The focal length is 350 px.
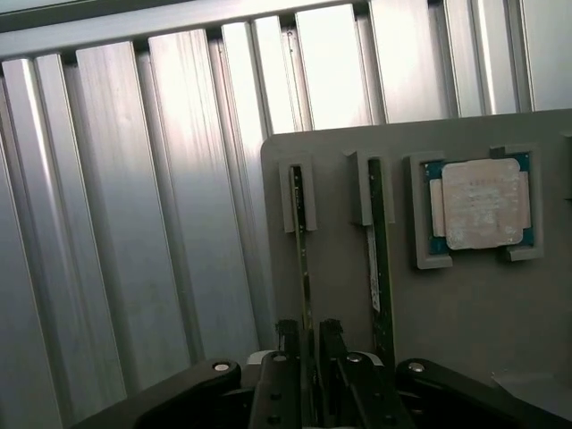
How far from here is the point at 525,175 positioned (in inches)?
6.74

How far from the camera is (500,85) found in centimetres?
19.0

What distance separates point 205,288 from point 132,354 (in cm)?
5.7

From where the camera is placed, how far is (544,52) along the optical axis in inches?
7.43

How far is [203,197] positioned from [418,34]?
0.147m

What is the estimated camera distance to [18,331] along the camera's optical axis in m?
0.198

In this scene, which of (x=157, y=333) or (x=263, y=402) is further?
(x=157, y=333)

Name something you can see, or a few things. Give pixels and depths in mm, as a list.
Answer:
- square silver CPU [482,204]: 170 mm
- ram [304,259]: 175 mm
- grey holder plate [339,295]: 186 mm

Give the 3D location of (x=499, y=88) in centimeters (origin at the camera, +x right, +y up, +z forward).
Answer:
(11.7, 7.1, 19.0)

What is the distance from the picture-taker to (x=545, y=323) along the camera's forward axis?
0.189 metres

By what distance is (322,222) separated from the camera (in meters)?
0.184

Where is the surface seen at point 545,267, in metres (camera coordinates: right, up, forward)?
(0.140, -0.026, 0.186)

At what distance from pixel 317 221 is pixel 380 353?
0.075 metres

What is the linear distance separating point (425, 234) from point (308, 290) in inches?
2.55

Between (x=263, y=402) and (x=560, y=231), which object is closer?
(x=263, y=402)

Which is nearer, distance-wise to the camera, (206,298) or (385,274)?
(385,274)

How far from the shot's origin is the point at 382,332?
17.3 centimetres

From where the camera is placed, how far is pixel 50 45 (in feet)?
0.618
